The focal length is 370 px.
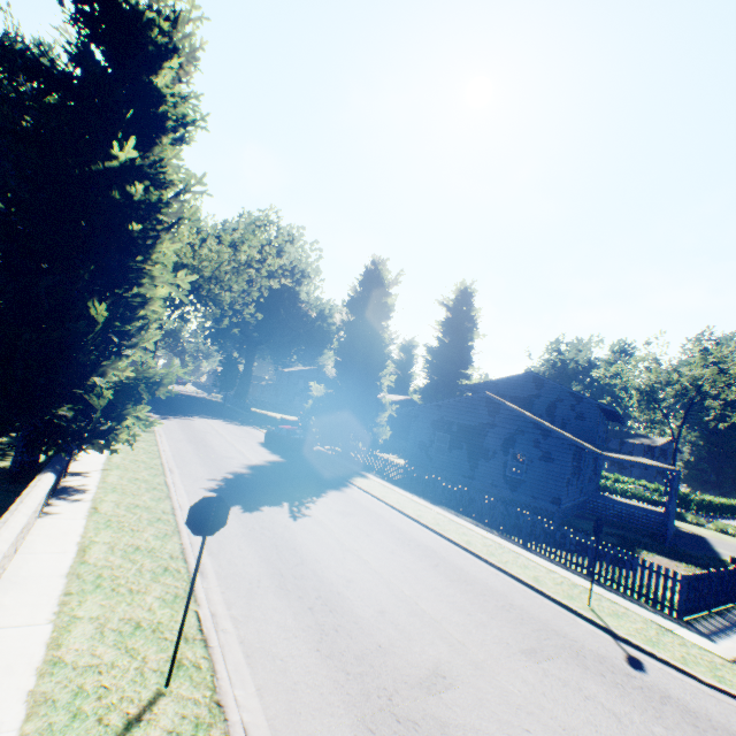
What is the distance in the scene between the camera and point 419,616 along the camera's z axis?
7656 millimetres

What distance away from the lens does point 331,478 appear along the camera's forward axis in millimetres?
19578

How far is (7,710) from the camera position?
3.87 meters

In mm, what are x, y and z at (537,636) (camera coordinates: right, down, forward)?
(3648, 5775, 7914)

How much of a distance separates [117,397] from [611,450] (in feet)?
95.0

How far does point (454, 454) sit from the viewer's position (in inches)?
960

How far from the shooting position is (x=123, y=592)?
20.3ft

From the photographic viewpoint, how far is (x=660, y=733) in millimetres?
5762

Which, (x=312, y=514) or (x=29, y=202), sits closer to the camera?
(x=29, y=202)

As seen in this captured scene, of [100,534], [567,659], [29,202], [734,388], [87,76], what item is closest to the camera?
[567,659]

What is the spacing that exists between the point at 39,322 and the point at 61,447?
3.66m

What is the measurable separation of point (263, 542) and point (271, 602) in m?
2.78

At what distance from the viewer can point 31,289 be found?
984 cm

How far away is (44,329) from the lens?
430 inches

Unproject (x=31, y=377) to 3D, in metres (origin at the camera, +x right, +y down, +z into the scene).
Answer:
(-8.67, 0.25, 9.48)

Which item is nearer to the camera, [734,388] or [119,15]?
[119,15]

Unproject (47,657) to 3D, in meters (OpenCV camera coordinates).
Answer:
(-4.01, 3.63, 4.61)

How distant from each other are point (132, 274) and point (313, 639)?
11.0m

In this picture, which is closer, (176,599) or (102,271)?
(176,599)

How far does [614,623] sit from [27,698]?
37.4 feet

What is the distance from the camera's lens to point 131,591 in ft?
20.6

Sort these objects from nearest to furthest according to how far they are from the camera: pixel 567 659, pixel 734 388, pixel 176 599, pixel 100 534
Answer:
pixel 176 599 < pixel 567 659 < pixel 100 534 < pixel 734 388

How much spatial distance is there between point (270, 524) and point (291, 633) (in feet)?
16.5
